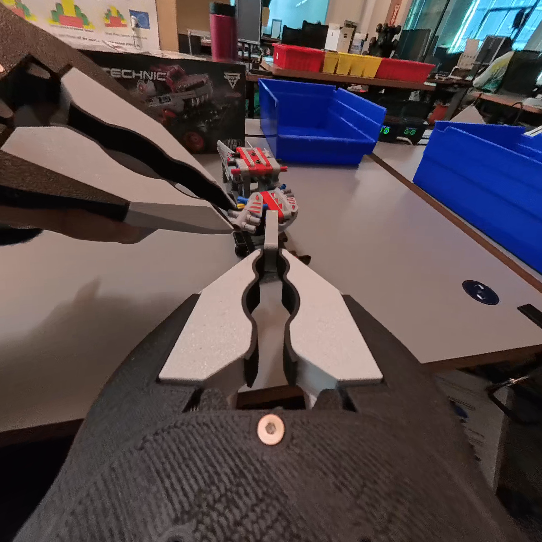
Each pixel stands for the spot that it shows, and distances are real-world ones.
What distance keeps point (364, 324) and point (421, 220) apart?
1.138 feet

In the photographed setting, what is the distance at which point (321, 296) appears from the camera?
9.3 cm

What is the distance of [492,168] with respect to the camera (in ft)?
1.033

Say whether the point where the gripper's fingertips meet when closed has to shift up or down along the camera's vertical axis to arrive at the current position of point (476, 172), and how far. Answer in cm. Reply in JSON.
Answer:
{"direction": "up", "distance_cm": 13.2}

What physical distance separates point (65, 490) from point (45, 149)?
11.1 cm

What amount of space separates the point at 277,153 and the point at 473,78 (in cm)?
555.8

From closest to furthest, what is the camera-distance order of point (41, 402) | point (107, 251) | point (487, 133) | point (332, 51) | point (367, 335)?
point (367, 335), point (41, 402), point (107, 251), point (487, 133), point (332, 51)

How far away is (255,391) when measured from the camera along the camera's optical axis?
0.161m

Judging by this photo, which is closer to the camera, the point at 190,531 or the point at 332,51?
the point at 190,531

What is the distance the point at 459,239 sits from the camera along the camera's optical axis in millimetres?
322

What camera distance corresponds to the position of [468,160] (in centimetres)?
34.2

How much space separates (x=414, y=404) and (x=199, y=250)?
0.783 feet

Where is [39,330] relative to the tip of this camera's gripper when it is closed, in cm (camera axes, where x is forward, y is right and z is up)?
(2.3, -17.9, -6.0)

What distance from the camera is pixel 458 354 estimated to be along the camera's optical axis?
0.193m

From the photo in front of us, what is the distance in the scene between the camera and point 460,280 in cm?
26.0

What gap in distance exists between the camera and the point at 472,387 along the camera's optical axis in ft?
0.941

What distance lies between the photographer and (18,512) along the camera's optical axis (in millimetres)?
130

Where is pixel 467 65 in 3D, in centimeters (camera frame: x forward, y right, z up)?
(406.9, 351.3, 368.4)

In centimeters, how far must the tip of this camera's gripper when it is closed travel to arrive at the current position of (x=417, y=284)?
19.0

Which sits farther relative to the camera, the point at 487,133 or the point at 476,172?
the point at 487,133

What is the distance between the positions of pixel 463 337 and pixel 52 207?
299 mm

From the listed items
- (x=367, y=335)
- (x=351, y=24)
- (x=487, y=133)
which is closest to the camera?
(x=367, y=335)

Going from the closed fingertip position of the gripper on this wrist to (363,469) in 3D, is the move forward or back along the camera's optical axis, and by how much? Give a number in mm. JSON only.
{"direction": "back", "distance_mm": 109}

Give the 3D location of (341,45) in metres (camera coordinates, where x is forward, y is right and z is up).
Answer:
(1.732, 0.541, 1.716)

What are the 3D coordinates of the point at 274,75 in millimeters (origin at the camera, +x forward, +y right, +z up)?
(1470, 21, 1266)

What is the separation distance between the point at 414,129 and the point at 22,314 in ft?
2.849

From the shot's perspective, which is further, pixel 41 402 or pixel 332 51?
pixel 332 51
